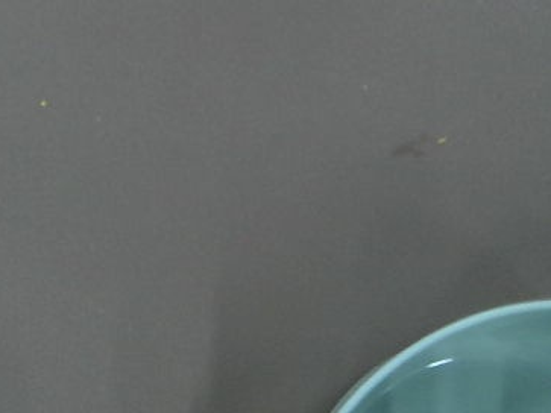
[request] Please tell me the depth of the spot at 245,223 as seen from the camera. Give it in millimetres. Format: JSON
[reply] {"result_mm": 184}
[request] What's the depth to the spot at 430,151? Give it in millimetres. Format: JSON
[reply] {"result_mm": 191}
[request] Need depth of the spot at 34,392 from the camera. Give it in millimetres. Format: JSON
[reply] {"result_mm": 174}
[request] How far would I have to move to get from the spot at 34,392 to the spot at 377,353 in a straight line? Give it in millimetres. Format: JSON
[reply] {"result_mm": 87}
[request] Work out how far the spot at 31,245 is from the camera's viewpoint. Give it in millimetres. Format: JSON
[reply] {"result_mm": 177}
[request] Can you measure the spot at 445,138 to the spot at 31,245? Give it in millimetres. Format: JSON
[reply] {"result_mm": 113}
[request] is the spot at 445,138 closer than 120 millimetres to the camera
Format: JSON
[reply] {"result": false}
[request] What's the range from the camera to the spot at 377,353? Give it in millimetres. Format: JSON
[reply] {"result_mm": 186}
